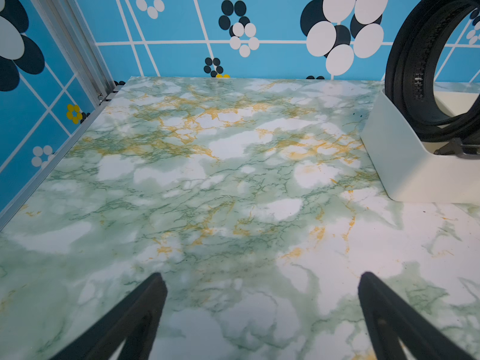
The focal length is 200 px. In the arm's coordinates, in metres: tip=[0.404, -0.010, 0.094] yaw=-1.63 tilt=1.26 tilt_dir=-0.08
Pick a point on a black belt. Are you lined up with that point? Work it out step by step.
Black belt: at (431, 31)
Going straight down, the gripper lands at: (253, 323)
Gap right in the image ~ 0.189 m
Gap up in the image ~ 0.222 m
Image right, in the arm's axes = (cos(yaw), sin(yaw)) = (cos(-1.63), sin(-1.63)) = (-0.059, -0.998)
Image up, in the arm's axes = (-sin(yaw), cos(yaw)) = (0.998, -0.059)
Move = gap right * image right + gap up * image up = 0.189 * (-0.059, -0.998) + 0.222 * (0.998, -0.059) = (0.210, -0.202) m
Target = tip + move = (0.404, -0.010) + (0.210, -0.202) = (0.614, -0.212) m
Distance to move = sqrt(0.210**2 + (-0.202)**2) = 0.291 m
Lined up (within 0.02 m)? 0.291 >= 0.02, so no
